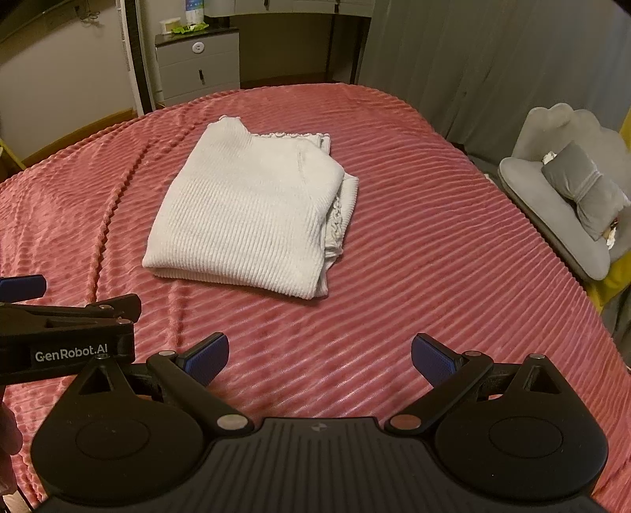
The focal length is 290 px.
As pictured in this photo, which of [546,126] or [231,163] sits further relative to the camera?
[546,126]

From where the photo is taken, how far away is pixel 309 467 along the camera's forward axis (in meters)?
0.042

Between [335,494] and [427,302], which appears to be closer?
[335,494]

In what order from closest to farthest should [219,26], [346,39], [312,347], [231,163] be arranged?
[312,347], [231,163], [219,26], [346,39]

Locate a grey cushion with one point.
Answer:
[583,189]

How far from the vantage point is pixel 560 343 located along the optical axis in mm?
283

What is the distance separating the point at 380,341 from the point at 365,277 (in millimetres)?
75

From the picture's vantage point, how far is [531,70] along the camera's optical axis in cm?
65.9

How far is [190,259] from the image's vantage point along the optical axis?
0.255m

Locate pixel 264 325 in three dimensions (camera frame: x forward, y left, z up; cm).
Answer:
(27.3, 5.2, -5.5)

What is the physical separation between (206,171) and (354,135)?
270mm

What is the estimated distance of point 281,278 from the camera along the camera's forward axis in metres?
0.269

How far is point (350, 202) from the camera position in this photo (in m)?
0.352

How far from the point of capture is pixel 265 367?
0.250 meters

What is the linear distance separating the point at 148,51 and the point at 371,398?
1721 mm

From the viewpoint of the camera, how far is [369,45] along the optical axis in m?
1.279

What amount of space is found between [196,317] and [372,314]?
175 millimetres

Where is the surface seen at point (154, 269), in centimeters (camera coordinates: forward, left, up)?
(26.8, 16.9, -0.2)
